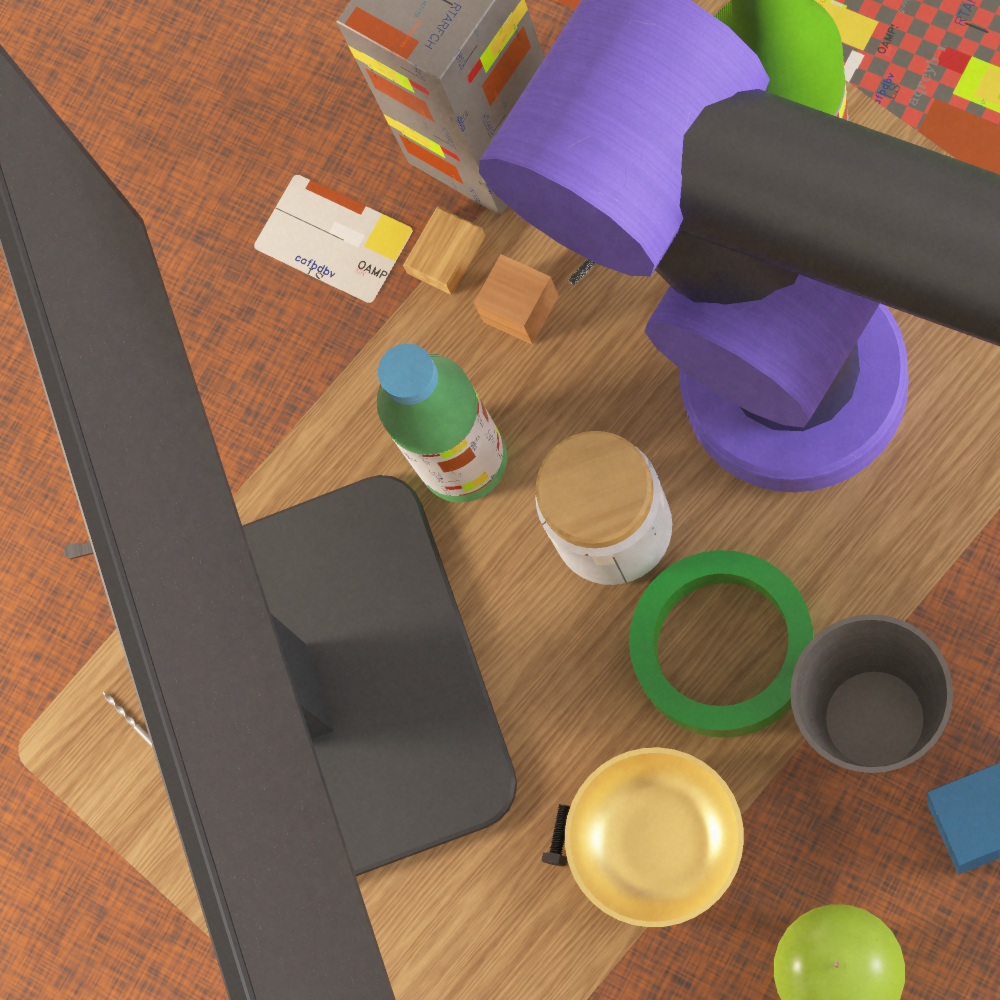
(1) Estimate the distance from the camera to the cup near x=871, y=693. Give it in m. Answer in a sentence.
Solution: I'd say 1.42 m.
(2) How far does the card near x=333, y=238 lie from the point of view of this shot? Give it in m. Tell me briefly.
Solution: About 1.55 m.
(3) Can you tell how far the bowl near x=654, y=837 is from the camera? Give it in m. Answer in a sentence.
Solution: It's roughly 1.42 m from the lens.
